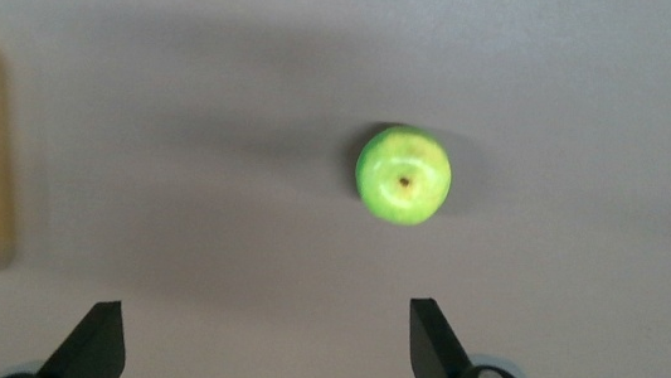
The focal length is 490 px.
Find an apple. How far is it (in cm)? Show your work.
Pixel: (403, 173)
Edges: (404, 126), (404, 224)
Size in pixels = 224 − 126 = 98 px
Physical size ≈ 8.0 cm
Depth = focal length × physical size ÷ size in pixels = 490 × 8.0 ÷ 98 = 40.0 cm
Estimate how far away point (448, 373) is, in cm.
11.3
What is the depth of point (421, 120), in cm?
43.6
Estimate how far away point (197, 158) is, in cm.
47.8
